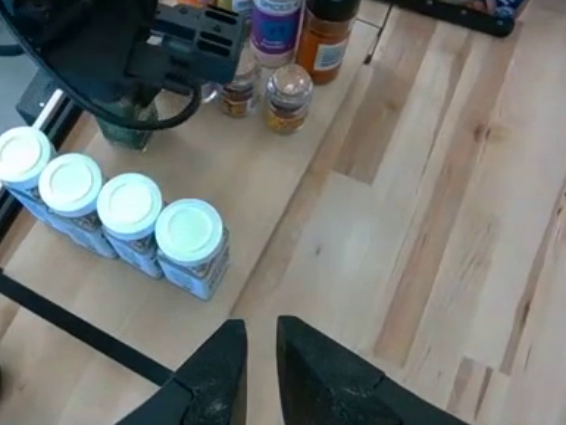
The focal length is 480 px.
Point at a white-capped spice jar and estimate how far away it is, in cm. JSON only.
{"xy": [128, 199], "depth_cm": 32.2}
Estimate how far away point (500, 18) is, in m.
0.52
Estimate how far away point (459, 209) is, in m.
0.47
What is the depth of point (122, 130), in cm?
41.7
